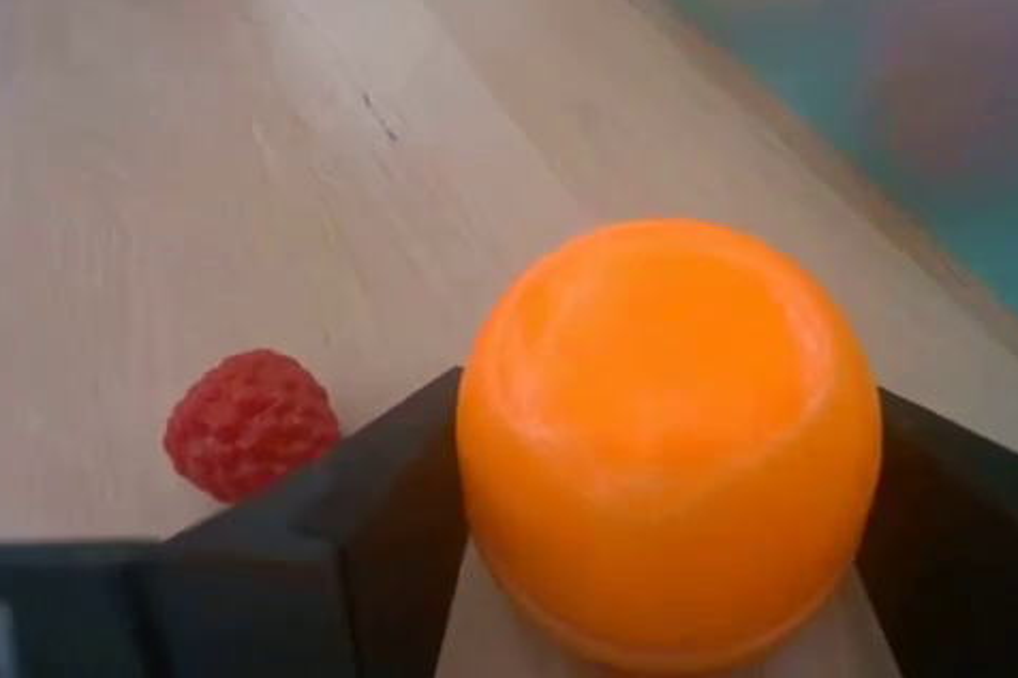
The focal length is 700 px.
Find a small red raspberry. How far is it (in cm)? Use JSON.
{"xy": [249, 424], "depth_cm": 10.4}
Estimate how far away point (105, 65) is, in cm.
19.4
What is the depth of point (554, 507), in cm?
7.6
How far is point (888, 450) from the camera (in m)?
0.085
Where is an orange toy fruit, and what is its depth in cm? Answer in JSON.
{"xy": [664, 435], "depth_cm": 7.4}
